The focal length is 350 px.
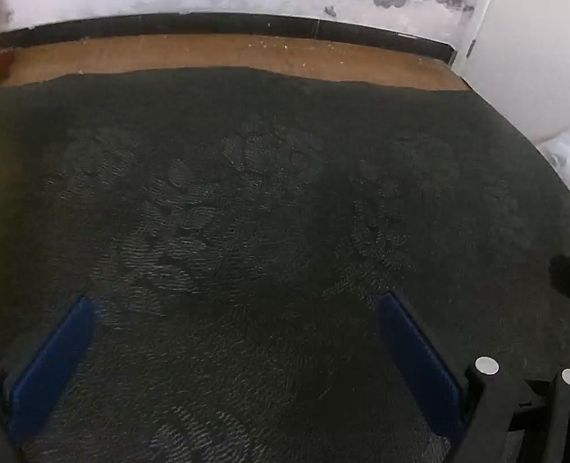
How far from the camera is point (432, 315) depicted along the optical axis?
9.18 inches

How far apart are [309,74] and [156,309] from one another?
4.087 feet

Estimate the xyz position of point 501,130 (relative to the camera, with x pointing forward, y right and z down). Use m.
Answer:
(0.425, 0.323, -0.134)

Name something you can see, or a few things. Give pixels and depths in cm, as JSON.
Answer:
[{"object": "dark patterned cloth", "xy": [231, 197], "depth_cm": 26.0}]

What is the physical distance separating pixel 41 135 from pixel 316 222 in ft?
0.853

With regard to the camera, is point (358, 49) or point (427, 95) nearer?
point (427, 95)

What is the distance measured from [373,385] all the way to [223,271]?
122mm

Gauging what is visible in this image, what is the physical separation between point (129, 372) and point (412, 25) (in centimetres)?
185.4

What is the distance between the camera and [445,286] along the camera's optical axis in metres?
0.250

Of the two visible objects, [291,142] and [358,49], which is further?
[358,49]

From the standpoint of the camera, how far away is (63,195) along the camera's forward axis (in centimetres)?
22.7

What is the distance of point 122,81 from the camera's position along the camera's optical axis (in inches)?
12.69

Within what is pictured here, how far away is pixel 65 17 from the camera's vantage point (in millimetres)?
1064

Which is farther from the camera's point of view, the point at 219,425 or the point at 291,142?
the point at 291,142

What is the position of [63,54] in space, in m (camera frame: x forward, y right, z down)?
(1.094, -0.898, -0.726)

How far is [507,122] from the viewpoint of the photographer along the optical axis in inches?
17.77

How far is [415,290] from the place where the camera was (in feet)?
0.800

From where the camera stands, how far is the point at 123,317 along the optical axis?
19.0 cm
